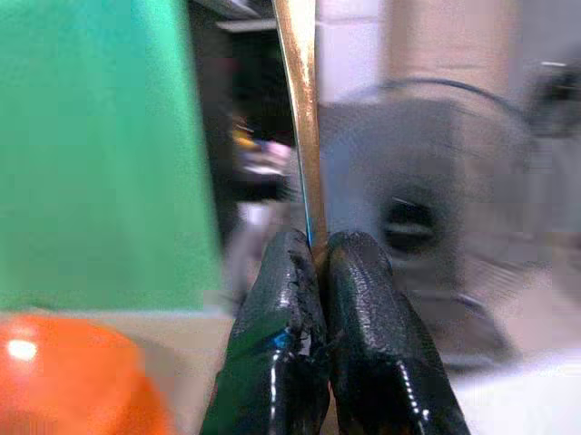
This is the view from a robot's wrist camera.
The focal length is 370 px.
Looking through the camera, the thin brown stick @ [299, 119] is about 9.1 cm away.
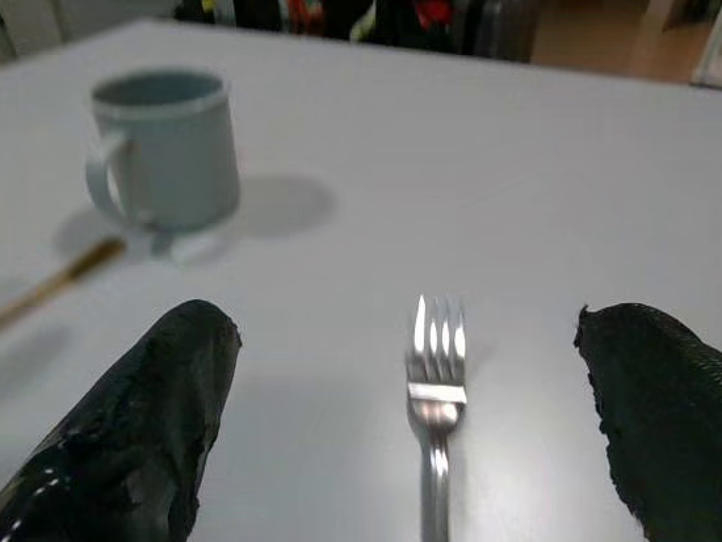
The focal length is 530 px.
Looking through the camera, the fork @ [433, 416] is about 22.9 cm away.
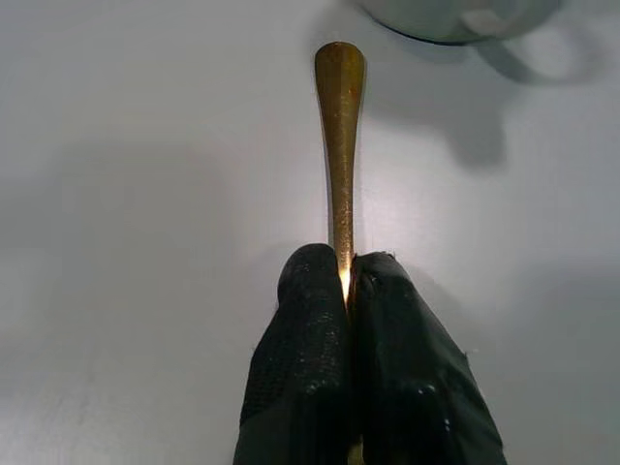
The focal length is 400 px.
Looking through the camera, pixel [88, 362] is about 9.9 cm away.
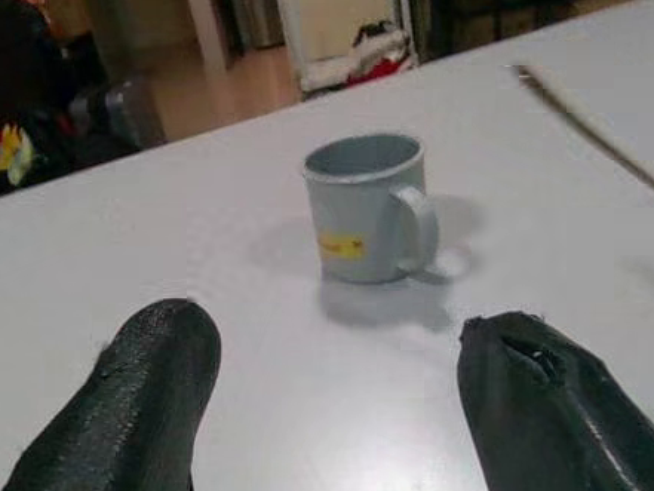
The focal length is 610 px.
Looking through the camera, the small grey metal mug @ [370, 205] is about 37.0 cm away.
